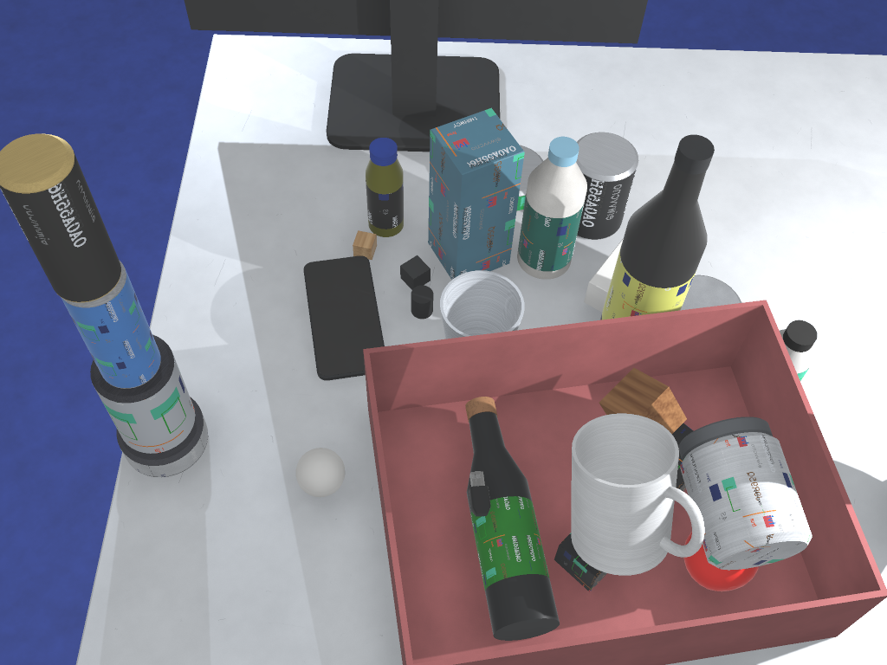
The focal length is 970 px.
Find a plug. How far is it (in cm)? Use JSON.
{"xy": [479, 494], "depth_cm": 89.2}
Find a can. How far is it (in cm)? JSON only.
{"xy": [605, 182], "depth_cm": 106.3}
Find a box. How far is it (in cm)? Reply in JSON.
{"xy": [473, 193], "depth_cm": 98.7}
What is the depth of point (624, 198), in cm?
110.3
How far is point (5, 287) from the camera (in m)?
2.095
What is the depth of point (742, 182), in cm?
120.8
